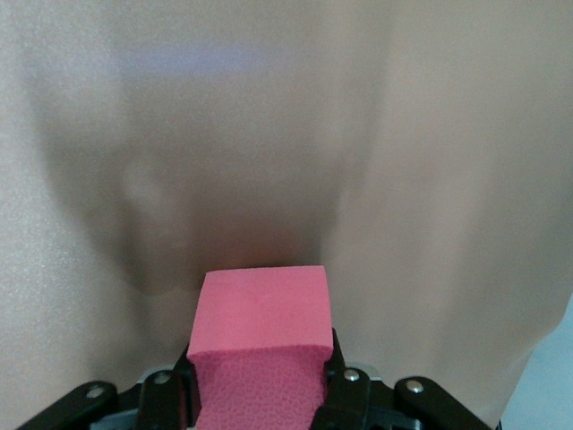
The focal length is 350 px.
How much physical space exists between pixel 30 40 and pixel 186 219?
8.3 cm

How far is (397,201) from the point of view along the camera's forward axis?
0.683 feet

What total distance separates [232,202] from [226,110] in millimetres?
42

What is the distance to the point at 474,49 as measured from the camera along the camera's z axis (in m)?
0.188

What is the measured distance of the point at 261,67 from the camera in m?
0.145

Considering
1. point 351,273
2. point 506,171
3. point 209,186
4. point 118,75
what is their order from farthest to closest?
point 506,171 → point 351,273 → point 209,186 → point 118,75

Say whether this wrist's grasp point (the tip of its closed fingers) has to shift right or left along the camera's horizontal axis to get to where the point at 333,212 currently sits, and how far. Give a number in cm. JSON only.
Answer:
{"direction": "right", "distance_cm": 3.6}

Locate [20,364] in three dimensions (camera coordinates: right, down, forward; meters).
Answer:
(-0.118, 0.065, 0.151)

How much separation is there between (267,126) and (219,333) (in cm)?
9.0

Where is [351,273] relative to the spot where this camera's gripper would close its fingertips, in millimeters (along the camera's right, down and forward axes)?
(50, -24, 52)

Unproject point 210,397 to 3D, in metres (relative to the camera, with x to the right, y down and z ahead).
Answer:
(-0.028, 0.065, 0.124)

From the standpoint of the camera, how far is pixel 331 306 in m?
0.220

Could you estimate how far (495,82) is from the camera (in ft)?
0.668

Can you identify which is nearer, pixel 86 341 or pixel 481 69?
pixel 86 341

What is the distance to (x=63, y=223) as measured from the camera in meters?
0.136

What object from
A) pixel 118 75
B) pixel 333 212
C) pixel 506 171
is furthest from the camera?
pixel 506 171

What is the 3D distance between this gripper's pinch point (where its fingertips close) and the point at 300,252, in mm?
52

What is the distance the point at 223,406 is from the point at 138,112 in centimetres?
11.4

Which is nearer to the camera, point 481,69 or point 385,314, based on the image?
point 481,69

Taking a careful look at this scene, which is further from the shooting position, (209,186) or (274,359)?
(209,186)

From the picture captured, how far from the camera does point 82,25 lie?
11.5 cm

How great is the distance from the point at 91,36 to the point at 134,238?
0.258 feet

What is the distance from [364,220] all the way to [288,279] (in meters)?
0.066

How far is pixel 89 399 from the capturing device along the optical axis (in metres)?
0.102

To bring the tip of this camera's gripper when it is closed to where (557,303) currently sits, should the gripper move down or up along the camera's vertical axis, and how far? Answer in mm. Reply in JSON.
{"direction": "down", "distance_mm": 33}

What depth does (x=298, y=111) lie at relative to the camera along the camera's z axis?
6.28 inches

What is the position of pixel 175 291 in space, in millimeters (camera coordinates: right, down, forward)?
(-55, 37, 169)
